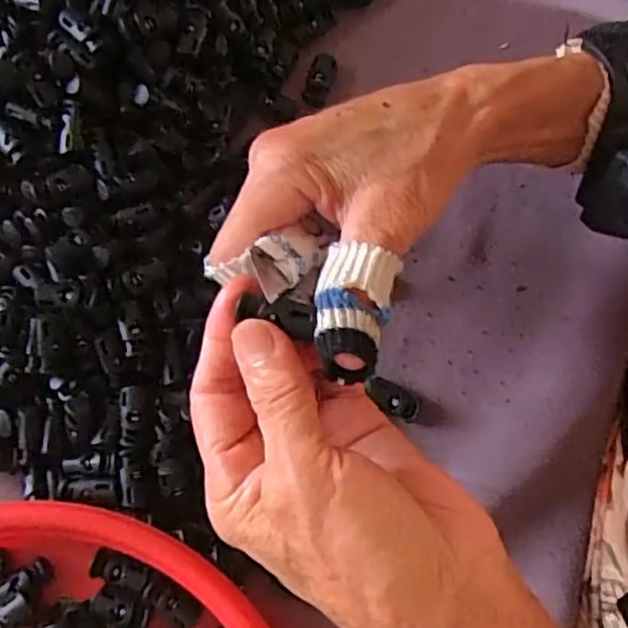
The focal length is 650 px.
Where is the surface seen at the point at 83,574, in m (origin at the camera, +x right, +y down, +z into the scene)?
(-0.108, 0.120, 0.312)

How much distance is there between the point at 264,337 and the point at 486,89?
0.401 feet

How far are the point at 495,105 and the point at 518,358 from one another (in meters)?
0.144

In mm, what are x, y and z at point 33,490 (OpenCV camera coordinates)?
(-131, 82, 310)

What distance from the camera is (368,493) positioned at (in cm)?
19.1

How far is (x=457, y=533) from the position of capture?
0.202 metres

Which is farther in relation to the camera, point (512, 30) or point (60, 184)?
point (512, 30)

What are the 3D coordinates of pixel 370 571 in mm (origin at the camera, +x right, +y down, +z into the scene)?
(15, 69, 184)

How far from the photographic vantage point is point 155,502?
0.304m

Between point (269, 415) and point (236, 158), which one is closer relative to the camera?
point (269, 415)

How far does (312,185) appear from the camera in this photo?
21.9 centimetres

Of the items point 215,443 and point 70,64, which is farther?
point 70,64

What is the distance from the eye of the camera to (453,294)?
34.1cm

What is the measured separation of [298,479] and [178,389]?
0.141 meters

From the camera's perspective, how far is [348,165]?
0.218 metres

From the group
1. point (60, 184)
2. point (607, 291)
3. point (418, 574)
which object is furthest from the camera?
point (607, 291)

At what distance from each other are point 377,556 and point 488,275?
0.195 meters

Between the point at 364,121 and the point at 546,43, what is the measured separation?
201 millimetres

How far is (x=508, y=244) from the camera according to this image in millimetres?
345

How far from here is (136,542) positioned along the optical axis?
0.964 feet

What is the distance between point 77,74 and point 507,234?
231mm

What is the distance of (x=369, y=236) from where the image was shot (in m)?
0.214

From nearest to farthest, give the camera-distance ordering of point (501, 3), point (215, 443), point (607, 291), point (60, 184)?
point (215, 443)
point (60, 184)
point (607, 291)
point (501, 3)
